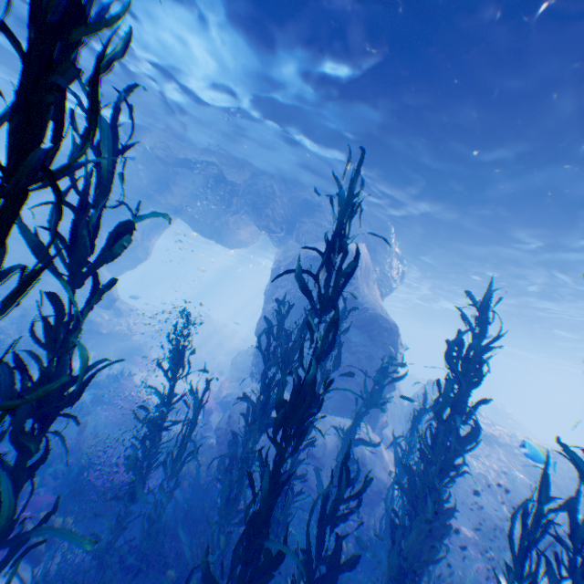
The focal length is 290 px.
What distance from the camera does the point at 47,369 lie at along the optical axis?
10.5 feet

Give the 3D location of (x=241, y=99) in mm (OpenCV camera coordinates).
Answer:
(-1751, -6671, 10094)

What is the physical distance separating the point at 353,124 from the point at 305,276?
6.24 m

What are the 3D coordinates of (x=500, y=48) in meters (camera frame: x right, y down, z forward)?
(4.28, -4.99, 5.99)

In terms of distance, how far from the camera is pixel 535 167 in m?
8.70

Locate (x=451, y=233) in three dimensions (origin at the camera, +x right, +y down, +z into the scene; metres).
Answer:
(7.92, -2.93, 14.52)

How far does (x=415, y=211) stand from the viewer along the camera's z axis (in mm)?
13594

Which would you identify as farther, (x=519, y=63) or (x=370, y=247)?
(x=370, y=247)

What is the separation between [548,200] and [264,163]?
1127cm

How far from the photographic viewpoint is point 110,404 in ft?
40.8

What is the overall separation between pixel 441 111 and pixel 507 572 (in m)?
9.69

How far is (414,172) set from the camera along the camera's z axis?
10805 millimetres

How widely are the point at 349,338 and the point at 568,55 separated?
903 cm

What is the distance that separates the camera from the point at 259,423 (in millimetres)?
5988

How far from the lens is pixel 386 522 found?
7.30 meters

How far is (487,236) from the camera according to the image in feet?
44.8

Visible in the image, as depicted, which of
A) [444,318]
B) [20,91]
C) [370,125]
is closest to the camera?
[20,91]

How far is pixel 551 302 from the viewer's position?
19.2m

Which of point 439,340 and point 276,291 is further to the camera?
point 439,340

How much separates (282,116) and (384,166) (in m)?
4.19

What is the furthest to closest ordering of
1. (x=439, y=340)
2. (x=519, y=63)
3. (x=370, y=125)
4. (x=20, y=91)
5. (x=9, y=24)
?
(x=439, y=340), (x=9, y=24), (x=370, y=125), (x=519, y=63), (x=20, y=91)

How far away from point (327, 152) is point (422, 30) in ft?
18.0

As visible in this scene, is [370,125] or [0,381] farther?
[370,125]
